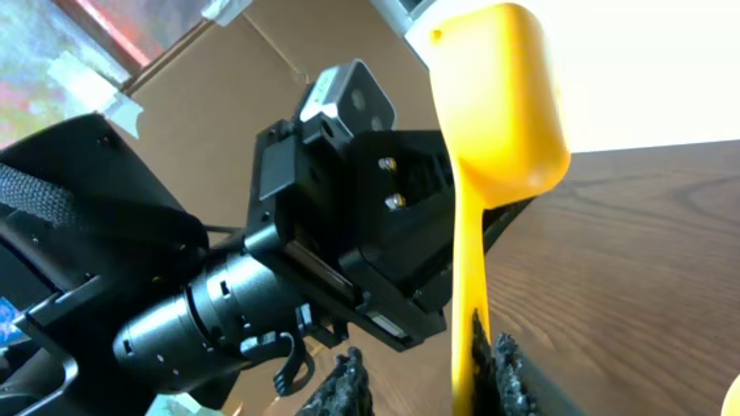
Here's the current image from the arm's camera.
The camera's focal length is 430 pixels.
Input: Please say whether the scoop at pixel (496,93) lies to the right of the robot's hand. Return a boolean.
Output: true
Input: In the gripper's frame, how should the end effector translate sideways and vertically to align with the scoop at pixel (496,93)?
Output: 0.020 m right; 0.059 m up
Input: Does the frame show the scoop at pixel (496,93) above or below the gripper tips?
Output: above
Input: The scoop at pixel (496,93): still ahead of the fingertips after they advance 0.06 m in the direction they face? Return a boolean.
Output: false
